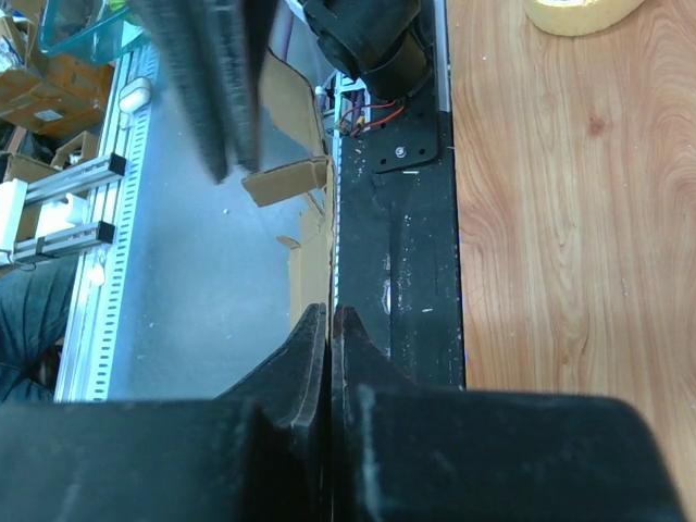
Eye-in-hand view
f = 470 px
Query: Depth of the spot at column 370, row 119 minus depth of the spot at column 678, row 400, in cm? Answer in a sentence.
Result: The spot at column 370, row 119 is farther from the camera than the spot at column 678, row 400 by 17.2 centimetres.
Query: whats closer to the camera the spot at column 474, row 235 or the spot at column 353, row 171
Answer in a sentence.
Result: Comparing the spot at column 474, row 235 and the spot at column 353, row 171, the smaller distance from the camera belongs to the spot at column 474, row 235.
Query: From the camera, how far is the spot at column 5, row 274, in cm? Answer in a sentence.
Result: The spot at column 5, row 274 lies at roughly 89.5 centimetres from the camera.
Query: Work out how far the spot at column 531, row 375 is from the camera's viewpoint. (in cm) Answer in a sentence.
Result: Relative to the camera, the spot at column 531, row 375 sits at a depth of 35.6 centimetres.
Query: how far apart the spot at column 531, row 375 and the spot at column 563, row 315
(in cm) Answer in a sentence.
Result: The real-world distance between the spot at column 531, row 375 and the spot at column 563, row 315 is approximately 5.1 centimetres.
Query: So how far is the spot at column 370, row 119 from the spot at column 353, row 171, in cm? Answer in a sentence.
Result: A straight line from the spot at column 370, row 119 to the spot at column 353, row 171 would be 5.7 centimetres long.
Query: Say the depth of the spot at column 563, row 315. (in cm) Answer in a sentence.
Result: The distance between the lens and the spot at column 563, row 315 is 35.6 centimetres.
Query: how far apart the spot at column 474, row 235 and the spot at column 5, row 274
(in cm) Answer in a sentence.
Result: The distance separating the spot at column 474, row 235 and the spot at column 5, row 274 is roughly 93.1 centimetres.
